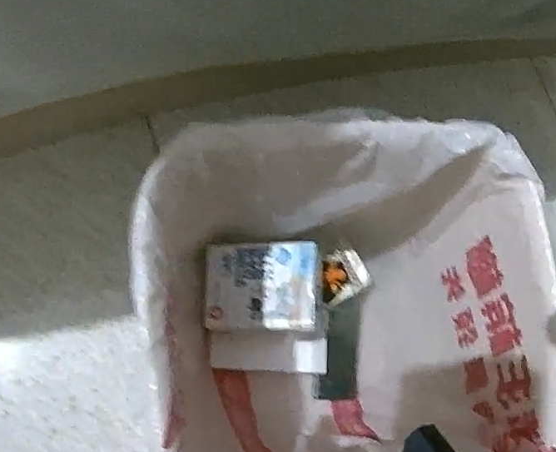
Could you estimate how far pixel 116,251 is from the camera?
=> 43.8 cm or so.
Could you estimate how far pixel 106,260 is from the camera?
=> 43.4 cm or so.
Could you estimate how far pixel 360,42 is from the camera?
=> 30.6 cm or so.
